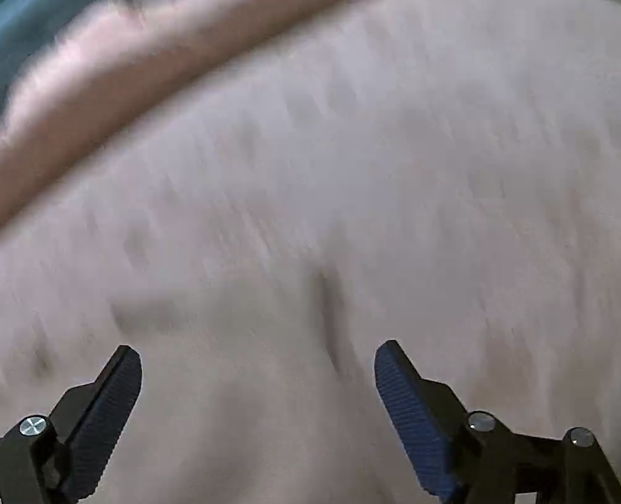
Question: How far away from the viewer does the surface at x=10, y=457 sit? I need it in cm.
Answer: roughly 5.2cm

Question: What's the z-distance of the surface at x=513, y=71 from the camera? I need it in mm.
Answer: roughly 396mm

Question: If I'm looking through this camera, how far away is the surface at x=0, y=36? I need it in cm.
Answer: roughly 110.8cm

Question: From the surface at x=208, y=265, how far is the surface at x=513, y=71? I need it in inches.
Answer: roughly 17.1in

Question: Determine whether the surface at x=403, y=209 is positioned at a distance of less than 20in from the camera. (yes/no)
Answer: yes

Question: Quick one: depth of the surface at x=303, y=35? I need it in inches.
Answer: roughly 27.9in

